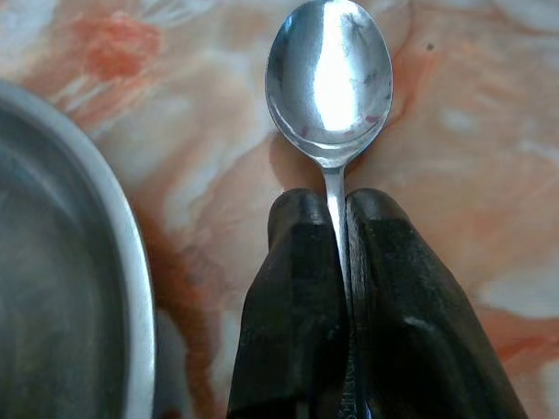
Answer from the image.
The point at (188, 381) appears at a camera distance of 9.6 cm.
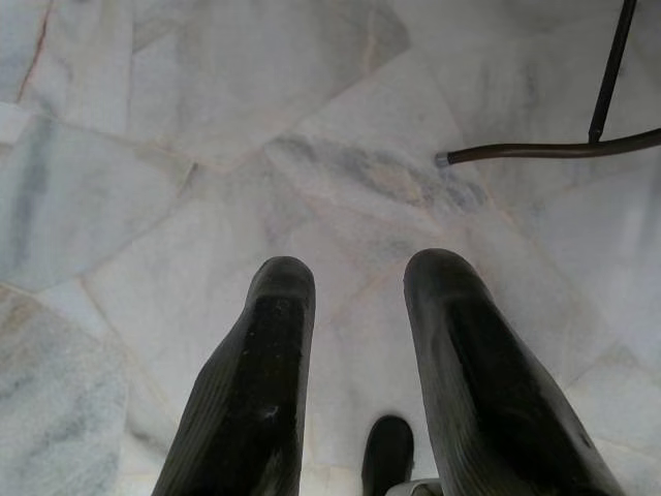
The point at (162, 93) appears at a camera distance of 81.1 cm.
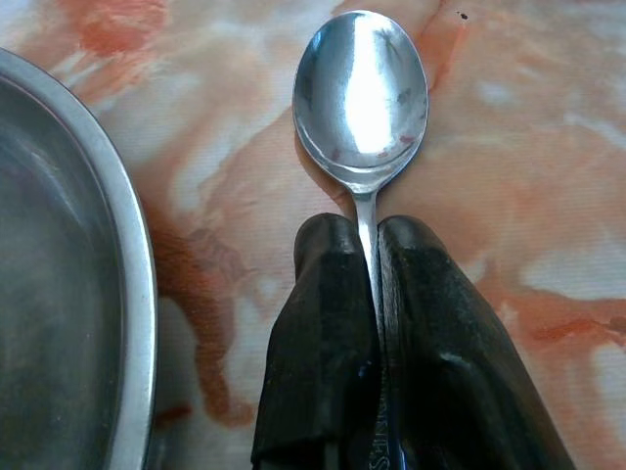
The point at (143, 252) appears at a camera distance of 7.2 cm.
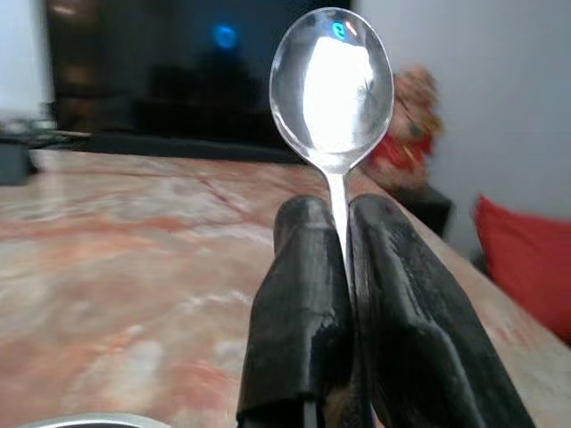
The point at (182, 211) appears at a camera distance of 51.6 cm.
